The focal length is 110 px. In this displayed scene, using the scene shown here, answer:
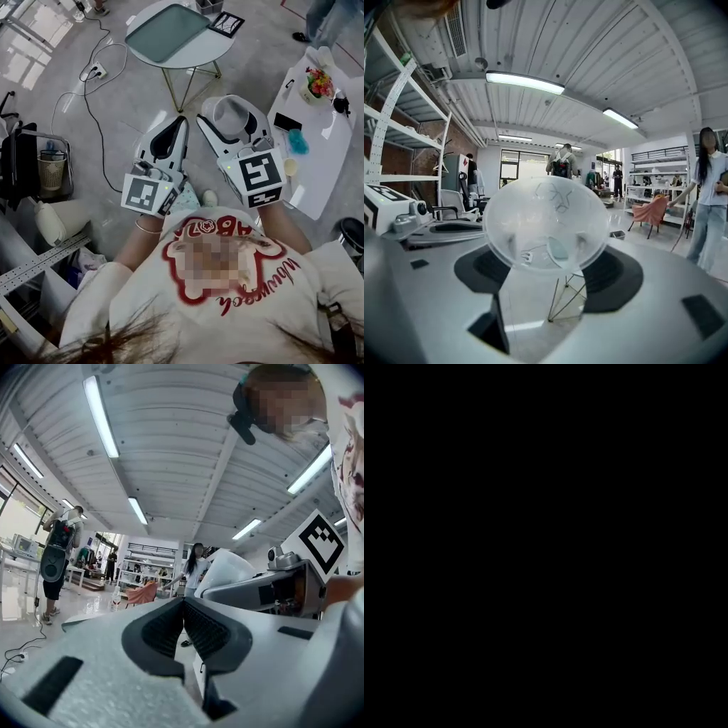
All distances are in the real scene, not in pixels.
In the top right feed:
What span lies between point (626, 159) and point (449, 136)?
8.518 m

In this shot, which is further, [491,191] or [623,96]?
[491,191]

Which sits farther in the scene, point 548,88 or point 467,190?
point 467,190

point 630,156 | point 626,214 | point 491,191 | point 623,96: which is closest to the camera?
point 623,96

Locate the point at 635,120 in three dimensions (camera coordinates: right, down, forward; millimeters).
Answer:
(2435, -1669, 2189)

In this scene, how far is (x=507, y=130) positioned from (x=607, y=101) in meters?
3.435

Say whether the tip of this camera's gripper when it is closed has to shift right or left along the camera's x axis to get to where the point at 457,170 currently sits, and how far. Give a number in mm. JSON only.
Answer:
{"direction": "left", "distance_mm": 1847}

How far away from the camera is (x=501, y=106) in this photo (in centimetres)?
232.7

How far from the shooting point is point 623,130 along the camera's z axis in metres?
2.986

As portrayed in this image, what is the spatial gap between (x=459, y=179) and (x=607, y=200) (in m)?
5.867

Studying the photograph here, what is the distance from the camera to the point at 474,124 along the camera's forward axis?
288.2 cm

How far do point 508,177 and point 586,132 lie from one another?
13.643 feet

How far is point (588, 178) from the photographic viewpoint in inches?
245.65

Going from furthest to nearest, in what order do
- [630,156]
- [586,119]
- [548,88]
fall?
1. [630,156]
2. [586,119]
3. [548,88]

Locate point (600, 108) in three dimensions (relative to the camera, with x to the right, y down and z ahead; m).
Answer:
(1.264, -1.679, 2.016)

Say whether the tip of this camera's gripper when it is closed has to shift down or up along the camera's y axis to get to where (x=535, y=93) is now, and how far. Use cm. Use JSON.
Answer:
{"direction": "up", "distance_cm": 196.9}

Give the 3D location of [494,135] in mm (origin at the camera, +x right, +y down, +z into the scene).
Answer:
(-2251, -2042, 4204)

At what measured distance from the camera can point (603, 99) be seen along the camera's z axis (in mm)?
1879

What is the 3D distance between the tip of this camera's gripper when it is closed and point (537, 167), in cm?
557.1

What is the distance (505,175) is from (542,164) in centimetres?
200.7

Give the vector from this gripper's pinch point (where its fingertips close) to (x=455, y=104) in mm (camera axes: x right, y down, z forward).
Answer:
(-1842, -1650, 1392)

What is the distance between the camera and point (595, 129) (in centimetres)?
333.6

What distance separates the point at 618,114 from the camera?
1.806 m

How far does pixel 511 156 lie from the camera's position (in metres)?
5.322

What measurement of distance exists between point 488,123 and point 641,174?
205.47 inches

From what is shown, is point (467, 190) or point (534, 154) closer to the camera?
point (467, 190)

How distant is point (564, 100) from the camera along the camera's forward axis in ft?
6.942
